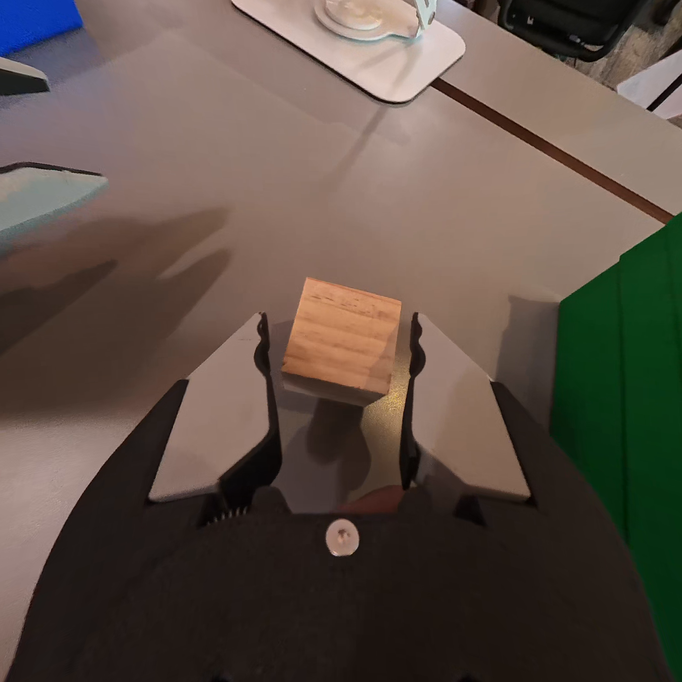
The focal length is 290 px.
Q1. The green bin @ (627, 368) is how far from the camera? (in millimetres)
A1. 148 millimetres

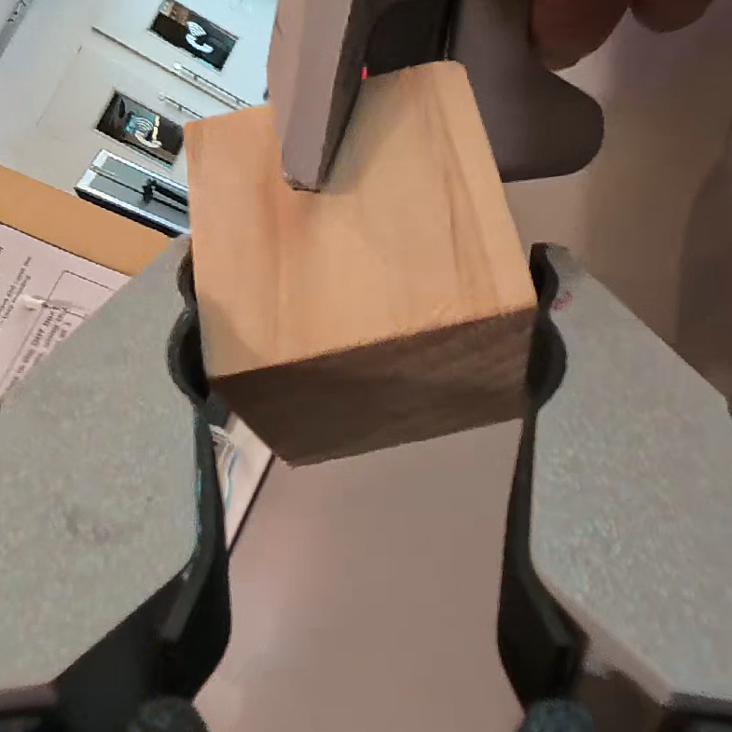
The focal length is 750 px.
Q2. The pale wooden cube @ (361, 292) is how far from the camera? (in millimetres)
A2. 109 millimetres

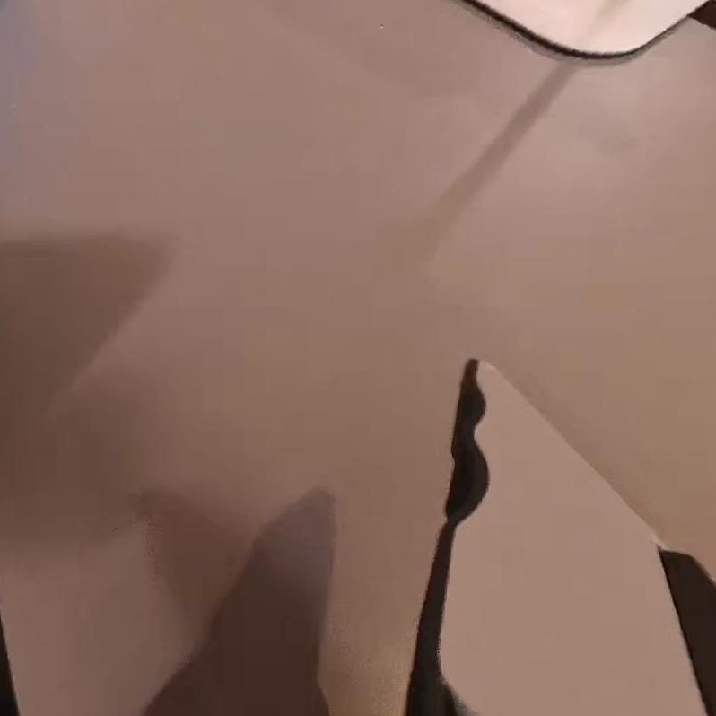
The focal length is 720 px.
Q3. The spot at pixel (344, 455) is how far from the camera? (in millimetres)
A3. 204 millimetres

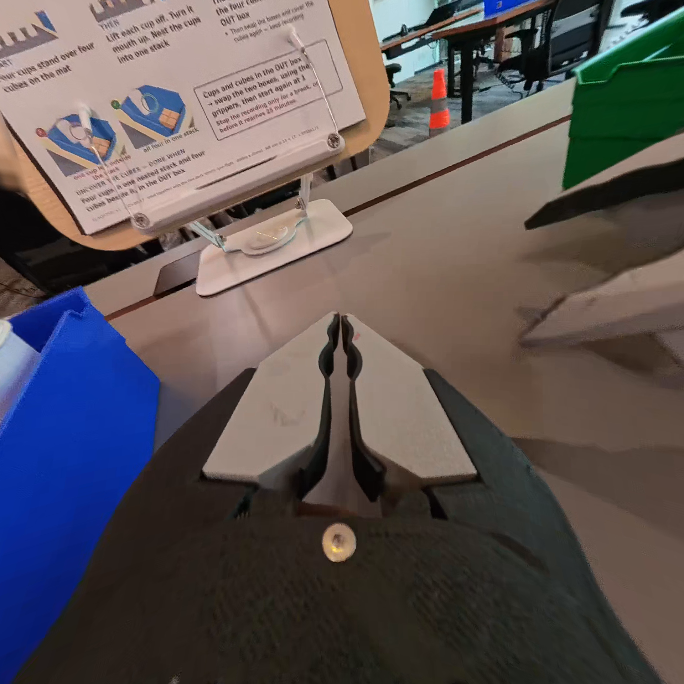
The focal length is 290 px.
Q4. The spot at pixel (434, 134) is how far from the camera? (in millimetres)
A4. 1613 millimetres

